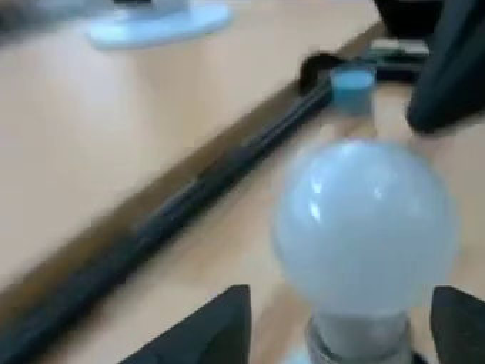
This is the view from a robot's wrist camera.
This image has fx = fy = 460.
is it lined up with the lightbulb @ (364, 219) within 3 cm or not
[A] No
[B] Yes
[B] Yes
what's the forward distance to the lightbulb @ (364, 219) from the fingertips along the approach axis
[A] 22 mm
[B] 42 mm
[A] 22 mm
